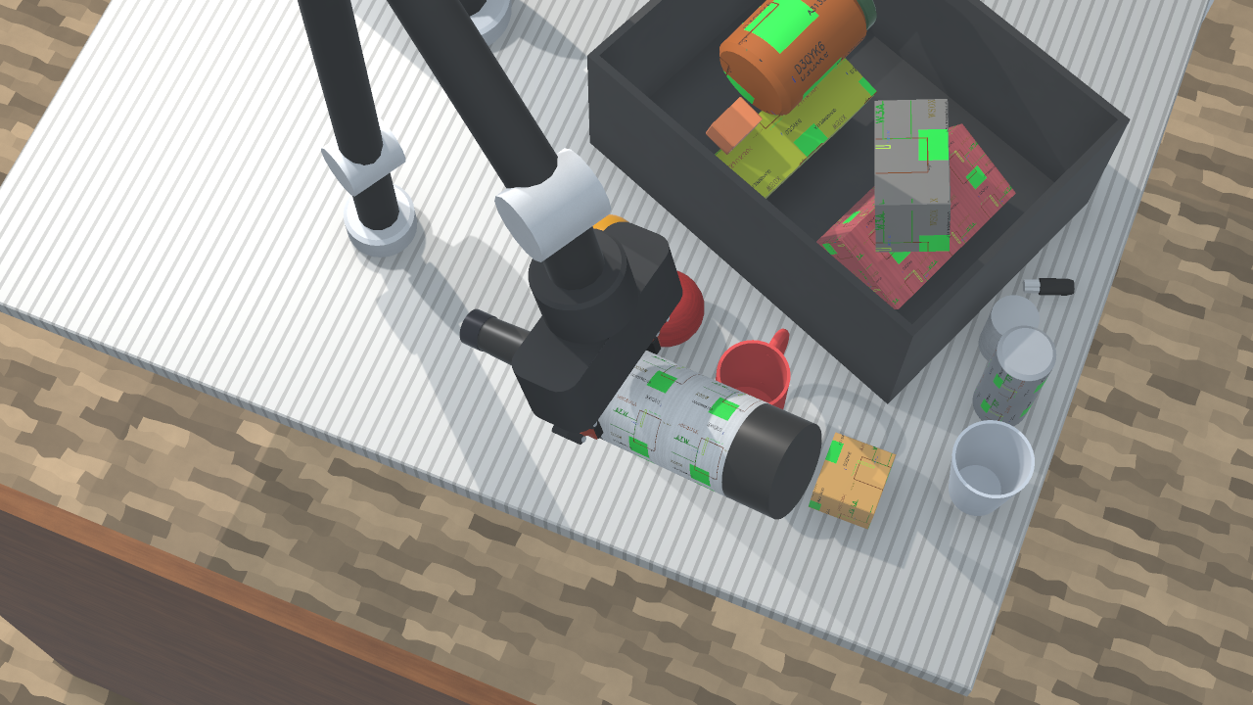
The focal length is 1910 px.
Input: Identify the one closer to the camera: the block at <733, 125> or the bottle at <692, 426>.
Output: The bottle
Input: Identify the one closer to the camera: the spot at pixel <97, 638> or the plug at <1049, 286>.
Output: The plug at <1049, 286>
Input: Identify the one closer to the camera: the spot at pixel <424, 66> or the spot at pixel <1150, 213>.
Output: The spot at pixel <424, 66>
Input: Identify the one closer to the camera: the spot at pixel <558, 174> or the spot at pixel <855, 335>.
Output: The spot at pixel <558, 174>
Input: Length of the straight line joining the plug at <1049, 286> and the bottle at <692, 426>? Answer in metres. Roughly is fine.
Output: Approx. 0.6 m
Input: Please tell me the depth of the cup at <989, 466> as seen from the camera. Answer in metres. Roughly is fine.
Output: Approx. 1.8 m
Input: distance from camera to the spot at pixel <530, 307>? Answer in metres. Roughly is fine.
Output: Approx. 1.9 m
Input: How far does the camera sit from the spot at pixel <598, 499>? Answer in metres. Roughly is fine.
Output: Approx. 1.8 m
